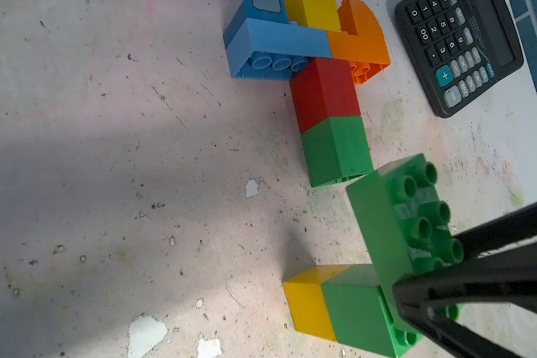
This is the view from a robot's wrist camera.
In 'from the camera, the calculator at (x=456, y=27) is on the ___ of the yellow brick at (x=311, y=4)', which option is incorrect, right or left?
left

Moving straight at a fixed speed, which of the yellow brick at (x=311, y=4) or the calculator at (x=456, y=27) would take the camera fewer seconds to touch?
the yellow brick

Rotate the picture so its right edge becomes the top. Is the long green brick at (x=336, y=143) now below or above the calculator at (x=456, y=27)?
below

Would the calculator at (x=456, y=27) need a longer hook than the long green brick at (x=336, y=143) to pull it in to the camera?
yes

